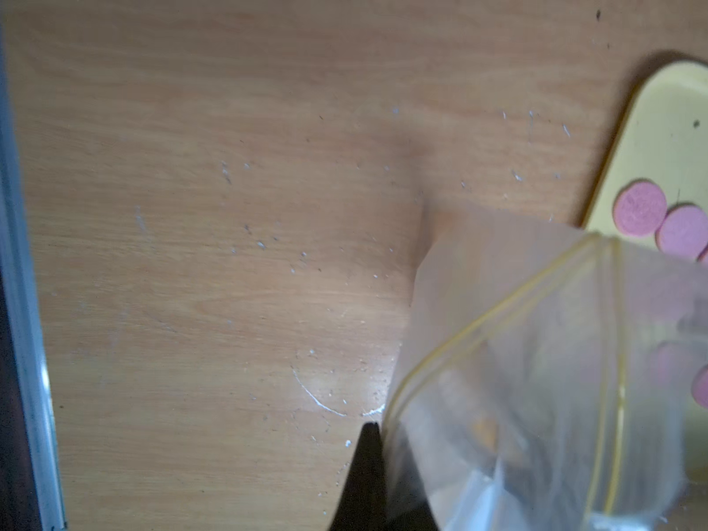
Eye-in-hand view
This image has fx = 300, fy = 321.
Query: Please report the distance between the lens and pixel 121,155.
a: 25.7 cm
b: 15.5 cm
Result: a
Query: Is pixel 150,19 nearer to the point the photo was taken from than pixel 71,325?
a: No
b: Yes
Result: b
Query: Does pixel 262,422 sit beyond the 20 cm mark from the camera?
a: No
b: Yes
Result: b
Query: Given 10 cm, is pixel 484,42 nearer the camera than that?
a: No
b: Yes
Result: a
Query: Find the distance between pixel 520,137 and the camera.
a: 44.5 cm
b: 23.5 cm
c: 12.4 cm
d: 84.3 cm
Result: b
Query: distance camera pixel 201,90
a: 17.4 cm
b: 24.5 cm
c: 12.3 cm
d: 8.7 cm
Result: b
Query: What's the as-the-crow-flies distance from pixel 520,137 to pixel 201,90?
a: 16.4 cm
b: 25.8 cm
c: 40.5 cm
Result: b
